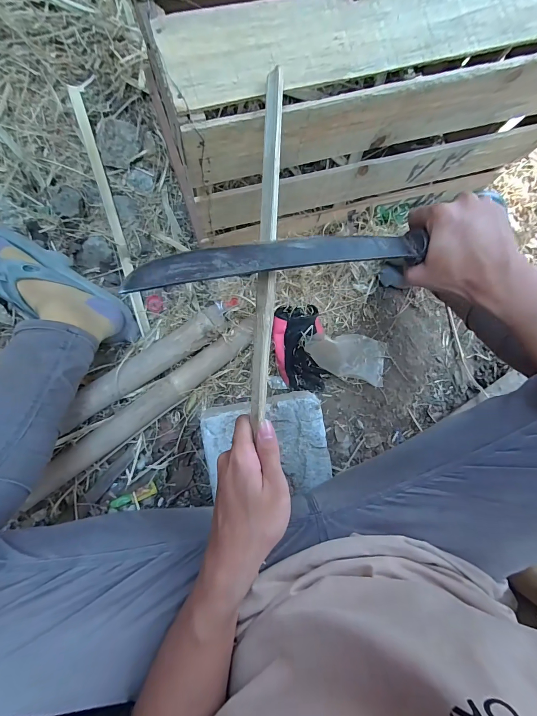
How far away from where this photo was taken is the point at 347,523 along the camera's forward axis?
360mm

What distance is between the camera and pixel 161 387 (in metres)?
0.574

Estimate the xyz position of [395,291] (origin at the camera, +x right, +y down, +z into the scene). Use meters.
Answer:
(0.266, -0.139, 0.684)

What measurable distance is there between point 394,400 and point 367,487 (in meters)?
0.311

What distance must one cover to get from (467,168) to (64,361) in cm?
72.5

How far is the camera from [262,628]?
1.008 feet

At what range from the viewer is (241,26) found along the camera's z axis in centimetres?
31.6

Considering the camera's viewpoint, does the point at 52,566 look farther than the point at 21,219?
No

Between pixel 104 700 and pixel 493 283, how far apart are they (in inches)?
21.29

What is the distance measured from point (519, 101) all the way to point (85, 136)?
0.704 meters

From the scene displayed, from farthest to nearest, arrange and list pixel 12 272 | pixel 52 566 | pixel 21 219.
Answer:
pixel 21 219 → pixel 12 272 → pixel 52 566

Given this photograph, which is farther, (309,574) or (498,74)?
(498,74)

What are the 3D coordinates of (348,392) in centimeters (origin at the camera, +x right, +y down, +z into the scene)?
(15.9, 6.9, 64.8)

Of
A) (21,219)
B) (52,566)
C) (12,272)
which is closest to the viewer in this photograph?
(52,566)

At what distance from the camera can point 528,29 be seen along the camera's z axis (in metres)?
0.351

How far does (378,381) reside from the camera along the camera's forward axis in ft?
2.109

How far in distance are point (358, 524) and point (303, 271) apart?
0.428 m

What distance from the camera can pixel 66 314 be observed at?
0.532 m

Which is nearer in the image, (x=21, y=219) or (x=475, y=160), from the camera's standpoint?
(x=475, y=160)

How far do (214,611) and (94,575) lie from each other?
0.123 meters

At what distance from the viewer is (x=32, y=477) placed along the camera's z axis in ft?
1.320

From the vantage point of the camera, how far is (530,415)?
0.349m

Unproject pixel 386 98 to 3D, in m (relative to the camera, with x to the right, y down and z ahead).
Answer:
(0.126, -0.278, 0.350)
